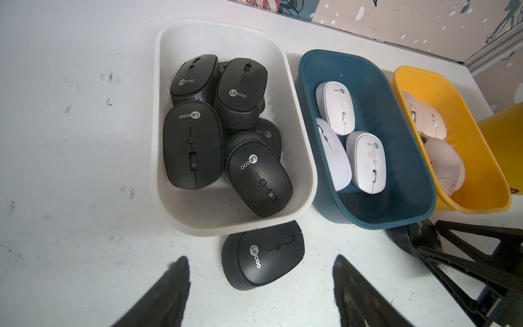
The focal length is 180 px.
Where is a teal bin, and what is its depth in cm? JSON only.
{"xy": [404, 205], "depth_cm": 25.9}
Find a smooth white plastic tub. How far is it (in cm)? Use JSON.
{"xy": [218, 203], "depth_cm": 22.4}
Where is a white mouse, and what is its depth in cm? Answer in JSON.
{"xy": [333, 96], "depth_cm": 30.3}
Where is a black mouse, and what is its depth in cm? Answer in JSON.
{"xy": [262, 253], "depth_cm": 19.1}
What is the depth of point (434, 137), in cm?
32.8
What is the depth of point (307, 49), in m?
0.38
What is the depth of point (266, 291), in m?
0.21
